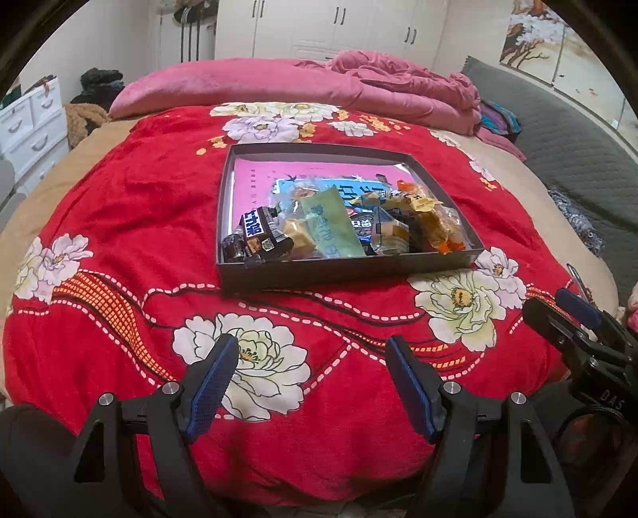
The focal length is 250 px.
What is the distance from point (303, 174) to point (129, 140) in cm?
38.3

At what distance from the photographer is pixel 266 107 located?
488mm

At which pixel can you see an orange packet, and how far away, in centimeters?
(434,227), 23.6 centimeters

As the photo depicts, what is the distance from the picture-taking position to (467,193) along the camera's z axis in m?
0.37

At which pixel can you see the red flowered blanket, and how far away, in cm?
(131,207), 24.6 cm

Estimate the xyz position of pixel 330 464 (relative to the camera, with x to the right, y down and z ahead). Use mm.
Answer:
(12, 136, 137)

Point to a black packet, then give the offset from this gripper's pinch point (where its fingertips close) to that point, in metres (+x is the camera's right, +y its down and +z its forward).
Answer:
(259, 235), offset (-0.043, -0.065, 0.062)

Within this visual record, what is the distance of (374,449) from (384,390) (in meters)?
0.05

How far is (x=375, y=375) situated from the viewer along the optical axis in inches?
7.08

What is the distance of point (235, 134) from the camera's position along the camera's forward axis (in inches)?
14.81

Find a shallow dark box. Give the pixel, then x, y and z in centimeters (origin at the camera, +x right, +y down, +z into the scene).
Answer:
(347,272), at (3.0, -0.1, 22.2)

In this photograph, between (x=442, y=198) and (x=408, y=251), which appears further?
(x=442, y=198)

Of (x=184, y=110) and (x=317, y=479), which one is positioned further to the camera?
(x=184, y=110)

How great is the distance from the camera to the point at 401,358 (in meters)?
0.09

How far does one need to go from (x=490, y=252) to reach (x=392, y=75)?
0.86 m

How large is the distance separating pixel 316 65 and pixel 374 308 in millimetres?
1046

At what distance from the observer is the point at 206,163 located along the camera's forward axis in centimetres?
31.9

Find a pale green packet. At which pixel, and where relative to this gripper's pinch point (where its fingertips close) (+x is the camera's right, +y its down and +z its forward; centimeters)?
(331, 222), offset (1.6, -8.3, 10.2)

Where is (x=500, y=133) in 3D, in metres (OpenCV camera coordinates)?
(1.136, -0.852, 0.995)

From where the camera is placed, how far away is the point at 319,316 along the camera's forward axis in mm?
206

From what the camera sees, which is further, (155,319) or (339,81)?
(339,81)

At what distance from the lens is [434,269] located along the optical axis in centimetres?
25.5
